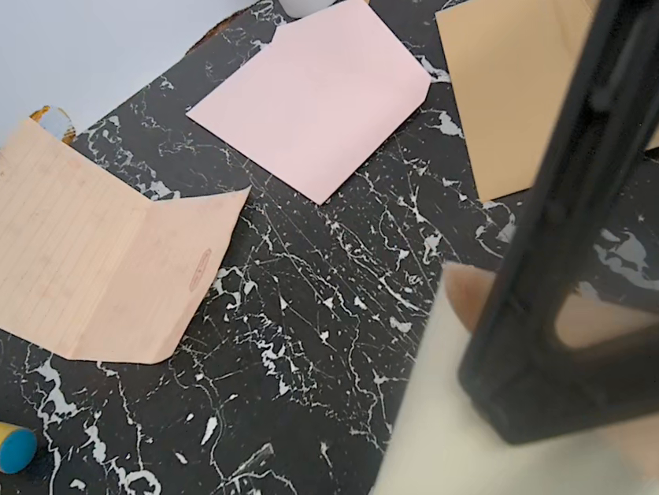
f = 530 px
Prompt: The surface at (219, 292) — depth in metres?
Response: About 0.365m.

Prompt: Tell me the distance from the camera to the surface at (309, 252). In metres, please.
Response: The camera is 0.353m from the surface at (309, 252).

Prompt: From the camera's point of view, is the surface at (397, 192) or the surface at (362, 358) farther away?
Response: It's the surface at (397, 192).

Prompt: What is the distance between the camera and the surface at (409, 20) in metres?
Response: 0.474m.

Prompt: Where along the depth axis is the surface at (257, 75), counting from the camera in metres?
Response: I'd estimate 0.514m.

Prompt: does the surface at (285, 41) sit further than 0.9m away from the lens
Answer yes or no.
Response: no

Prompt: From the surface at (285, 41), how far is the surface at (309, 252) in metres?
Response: Approximately 0.250m.

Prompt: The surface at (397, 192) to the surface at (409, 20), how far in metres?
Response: Best guess: 0.197m.

